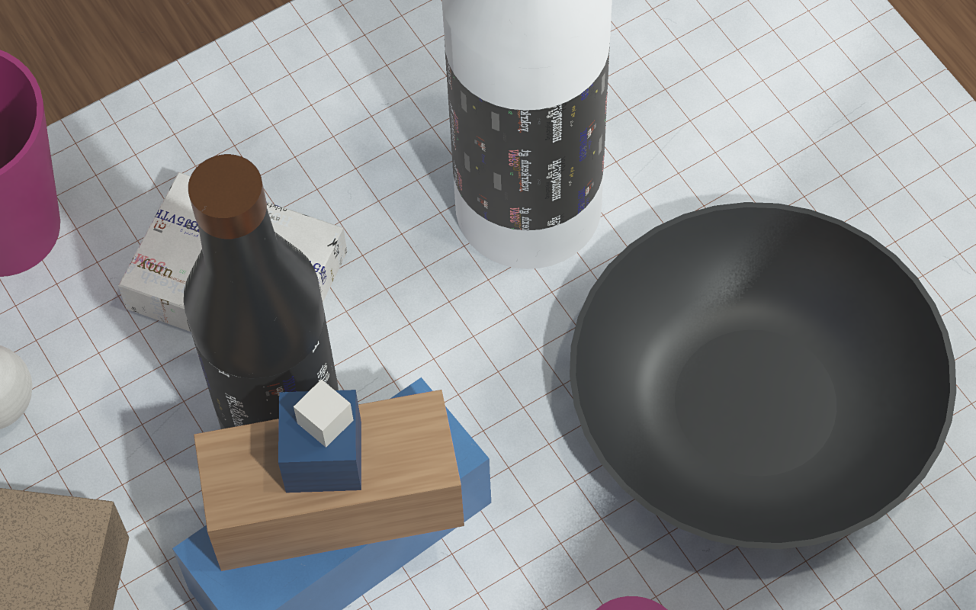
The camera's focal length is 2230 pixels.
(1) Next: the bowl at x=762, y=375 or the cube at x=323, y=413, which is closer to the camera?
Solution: The cube
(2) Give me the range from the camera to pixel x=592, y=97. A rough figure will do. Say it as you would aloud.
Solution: One hundred two centimetres
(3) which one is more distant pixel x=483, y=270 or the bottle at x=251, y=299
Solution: Pixel x=483, y=270
